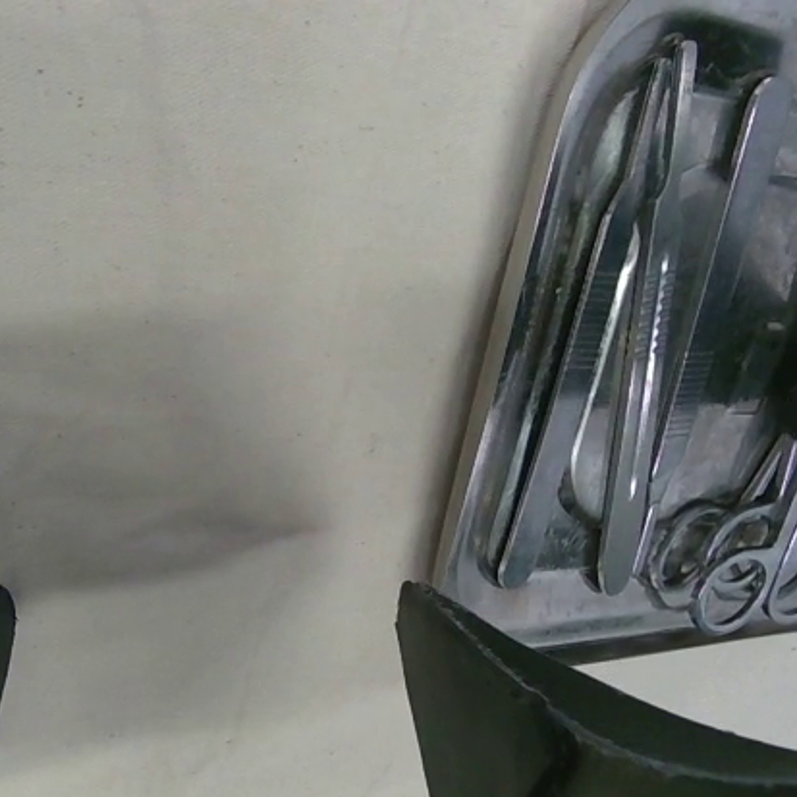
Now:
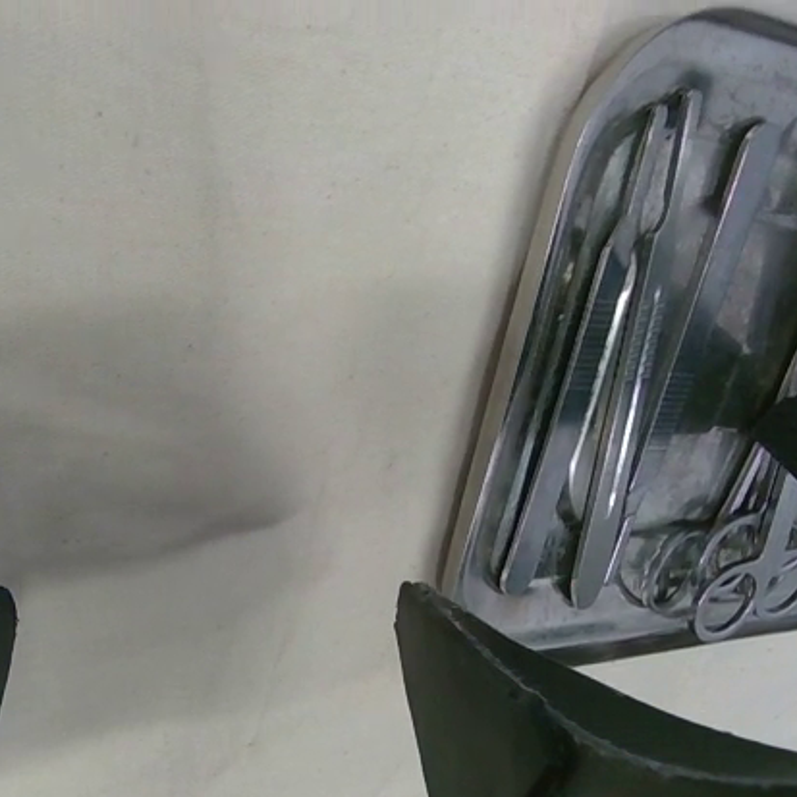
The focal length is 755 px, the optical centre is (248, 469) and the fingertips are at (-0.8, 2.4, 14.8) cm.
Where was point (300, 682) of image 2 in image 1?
[280, 679]
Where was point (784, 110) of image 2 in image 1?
out of view
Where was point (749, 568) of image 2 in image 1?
[758, 561]
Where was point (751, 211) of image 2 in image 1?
[765, 174]
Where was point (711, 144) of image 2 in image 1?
[718, 101]
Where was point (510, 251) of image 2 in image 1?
[499, 217]
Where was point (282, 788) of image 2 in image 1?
[265, 788]
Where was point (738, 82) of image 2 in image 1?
[751, 31]
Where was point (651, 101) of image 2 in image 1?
[652, 54]
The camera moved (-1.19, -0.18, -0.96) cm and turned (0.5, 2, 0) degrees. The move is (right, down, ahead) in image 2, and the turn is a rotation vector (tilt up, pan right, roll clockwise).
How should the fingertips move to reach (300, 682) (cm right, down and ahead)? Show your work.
Same point in image 1: (280, 679)
Lens distortion: small
Without the rotation = (280, 679) rotated by (-0.5, -2, 0) degrees = (254, 686)
Parallax in x = 254 - 300 = -46 px
Pixels from centre = 254 - 248 = 6 px
Depth = (focal length × move right - pixels from centre × move ahead) / parallax = (755 × (-1.19) - 6 × (-0.96)) / (-46) = (-898.45 - (-5.76)) / (-46) = -892.69 / (-46) = 19.4 cm
Right of the camera = (x - centre x) × depth / focal length = (300 - 248) × 19.4 / 755 = 1.3 cm
Down from the camera = (y - centre y) × depth / focal length = (682 - 469) × 19.4 / 755 = 5.5 cm
Offset = (right, down, depth) - fingertips = (1.3, 5.5, 19.4) - (-0.8, 2.4, 14.8) = (2.1, 3.1, 4.6) cm
Between the fingers? no
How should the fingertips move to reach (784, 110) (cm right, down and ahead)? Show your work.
Same point in image 1: out of view, so can't triangulate
Depth by eye ≈ 17.7 cm
Right of the camera ≈ 12.8 cm
Down from the camera ≈ -8.5 cm
Offset = (right, down, depth) - fingertips = (12.8, -8.5, 17.7) - (-0.8, 2.4, 14.8) = (13.6, -10.9, 2.9) cm
Between the fingers? no
